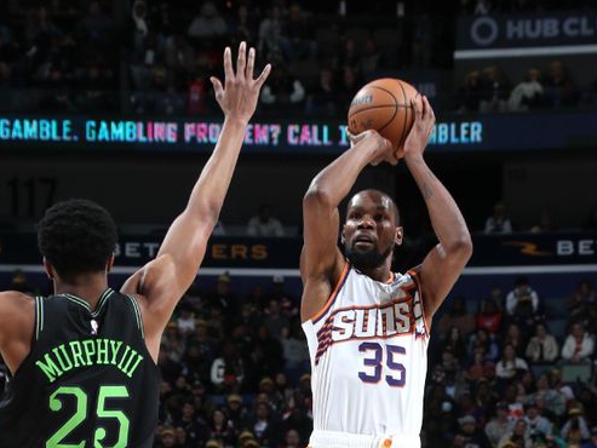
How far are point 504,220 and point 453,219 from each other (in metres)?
17.4

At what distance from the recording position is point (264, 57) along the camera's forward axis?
2425 centimetres

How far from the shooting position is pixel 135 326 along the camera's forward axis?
4.64 meters

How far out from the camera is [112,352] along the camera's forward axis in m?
4.55

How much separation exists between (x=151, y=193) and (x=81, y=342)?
72.6ft

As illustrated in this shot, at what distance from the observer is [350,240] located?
6.78 meters

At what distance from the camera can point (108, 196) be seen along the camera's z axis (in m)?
26.6

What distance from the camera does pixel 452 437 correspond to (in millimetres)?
18326

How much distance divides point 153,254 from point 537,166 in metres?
6.97

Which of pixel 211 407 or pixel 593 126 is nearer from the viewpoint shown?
pixel 211 407

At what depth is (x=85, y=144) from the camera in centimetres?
2335

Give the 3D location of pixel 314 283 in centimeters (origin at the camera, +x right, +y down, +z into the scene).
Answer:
(7, 27, 674)

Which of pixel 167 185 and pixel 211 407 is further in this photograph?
pixel 167 185

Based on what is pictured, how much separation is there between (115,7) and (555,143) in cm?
826

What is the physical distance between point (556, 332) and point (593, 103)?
3.73 metres

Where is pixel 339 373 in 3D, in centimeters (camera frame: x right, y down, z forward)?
(18, 65, 656)

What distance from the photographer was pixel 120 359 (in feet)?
15.0

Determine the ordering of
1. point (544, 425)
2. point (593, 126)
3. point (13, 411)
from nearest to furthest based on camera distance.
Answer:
point (13, 411) → point (544, 425) → point (593, 126)

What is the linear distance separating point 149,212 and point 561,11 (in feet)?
25.9

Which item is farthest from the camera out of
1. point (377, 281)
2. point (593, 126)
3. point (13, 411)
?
point (593, 126)

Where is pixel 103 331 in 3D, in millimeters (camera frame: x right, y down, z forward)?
(-590, 325, 4569)

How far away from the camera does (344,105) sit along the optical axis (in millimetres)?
23572

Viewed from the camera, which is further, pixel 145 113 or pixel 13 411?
pixel 145 113
